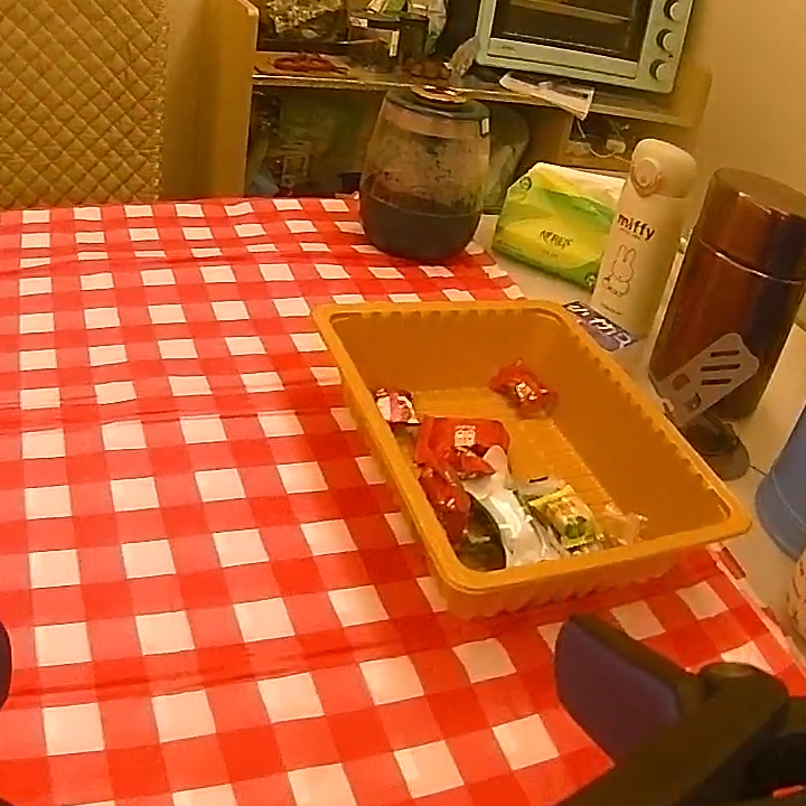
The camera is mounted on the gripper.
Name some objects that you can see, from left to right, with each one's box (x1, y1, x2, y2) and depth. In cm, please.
orange plastic tray: [313, 301, 750, 616], 57.0 cm
glass jar: [360, 85, 490, 263], 77.2 cm
red wrapped candy: [415, 418, 509, 477], 55.6 cm
red wrapped candy: [419, 467, 472, 544], 45.9 cm
red wrapped candy: [489, 359, 556, 415], 63.7 cm
green tissue pack: [491, 163, 622, 291], 82.4 cm
white bottle: [591, 139, 696, 339], 70.6 cm

